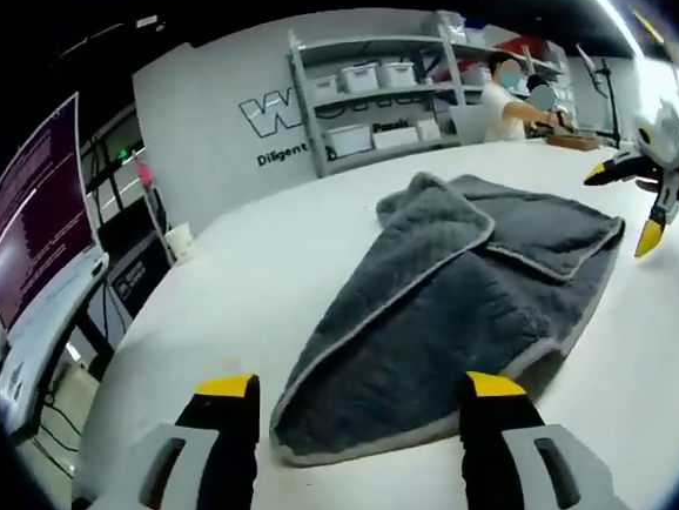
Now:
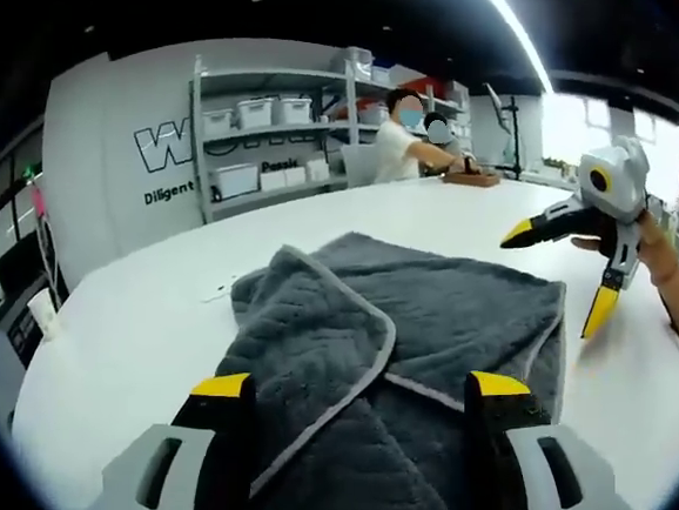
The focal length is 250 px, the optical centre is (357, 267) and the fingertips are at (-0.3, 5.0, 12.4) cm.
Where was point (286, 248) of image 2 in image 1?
[422, 173]
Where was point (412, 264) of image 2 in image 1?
[512, 195]
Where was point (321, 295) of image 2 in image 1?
[446, 200]
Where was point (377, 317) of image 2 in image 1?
[483, 216]
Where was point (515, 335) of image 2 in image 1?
[575, 237]
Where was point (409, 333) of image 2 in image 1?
[503, 229]
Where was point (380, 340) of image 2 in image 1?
[483, 226]
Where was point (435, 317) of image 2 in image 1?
[522, 223]
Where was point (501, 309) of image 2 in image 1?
[570, 225]
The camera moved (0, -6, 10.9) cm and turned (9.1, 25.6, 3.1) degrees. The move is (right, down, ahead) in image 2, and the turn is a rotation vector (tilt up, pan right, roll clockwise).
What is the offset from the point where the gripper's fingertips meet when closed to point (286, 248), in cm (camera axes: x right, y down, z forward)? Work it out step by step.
In image 1: (422, 173)
Lens distortion: too large to triangulate
Depth by eye ≈ 23.4 cm
Right of the camera ≈ -7.0 cm
Down from the camera ≈ -1.8 cm
Offset = (right, down, depth) - fingertips = (-7.0, -1.8, 23.4) - (-0.3, 5.0, 12.4) = (-6.7, -6.8, 11.0) cm
Between the fingers? no
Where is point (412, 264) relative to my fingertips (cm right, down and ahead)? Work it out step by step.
In image 1: (512, 195)
Lens distortion: too large to triangulate
Depth by eye ≈ 30.9 cm
Right of the camera = (x - centre x) * depth / focal length = (412 - 357) * 30.9 / 250 = 6.8 cm
Down from the camera = (y - centre y) * depth / focal length = (264 - 267) * 30.9 / 250 = -0.4 cm
Offset = (right, down, depth) - fingertips = (6.8, -0.4, 30.9) - (-0.3, 5.0, 12.4) = (7.1, -5.4, 18.5) cm
Between the fingers? no
